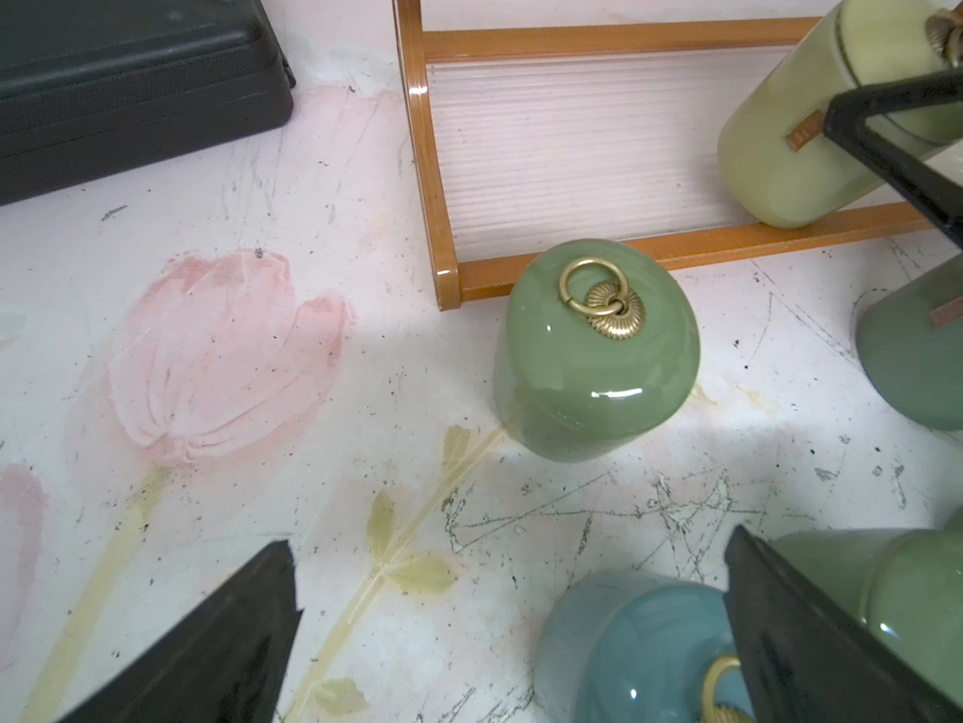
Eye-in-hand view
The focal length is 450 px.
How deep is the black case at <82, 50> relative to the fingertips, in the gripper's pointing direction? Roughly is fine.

18 cm.

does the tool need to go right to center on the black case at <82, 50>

No.

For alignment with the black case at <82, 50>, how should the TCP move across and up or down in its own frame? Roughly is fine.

Left by 20 cm and up by 10 cm.

